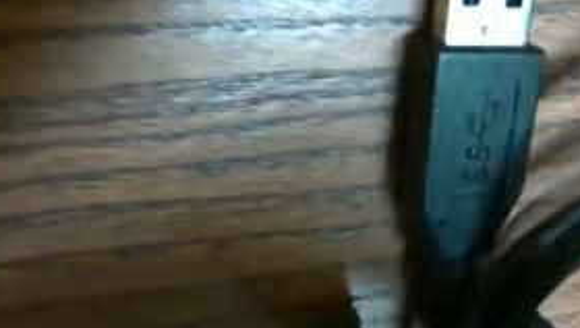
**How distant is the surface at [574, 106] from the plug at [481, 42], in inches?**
The real-world distance between the plug at [481, 42] and the surface at [574, 106] is approximately 0.8 inches.

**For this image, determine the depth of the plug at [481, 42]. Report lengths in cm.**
The plug at [481, 42] is at a depth of 8.2 centimetres.

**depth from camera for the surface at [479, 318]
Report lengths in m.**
Measured from the camera, the surface at [479, 318] is 0.096 metres away.

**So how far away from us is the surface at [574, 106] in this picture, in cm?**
From the viewpoint of this photo, the surface at [574, 106] is 9.3 centimetres away.

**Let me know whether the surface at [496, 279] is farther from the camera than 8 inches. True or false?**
False.

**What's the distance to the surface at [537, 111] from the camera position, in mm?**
The camera is separated from the surface at [537, 111] by 87 millimetres.

